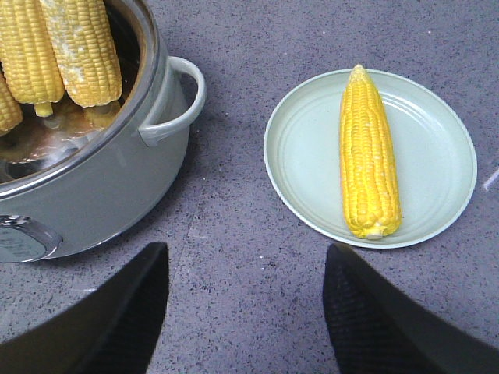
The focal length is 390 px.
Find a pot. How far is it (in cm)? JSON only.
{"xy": [70, 198], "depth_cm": 26.8}
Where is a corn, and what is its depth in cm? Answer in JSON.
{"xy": [371, 204], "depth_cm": 32.0}
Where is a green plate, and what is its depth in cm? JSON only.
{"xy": [435, 157], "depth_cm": 38.0}
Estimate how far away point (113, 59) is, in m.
0.34
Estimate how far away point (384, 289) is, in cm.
9.0
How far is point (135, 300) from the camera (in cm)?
8.6
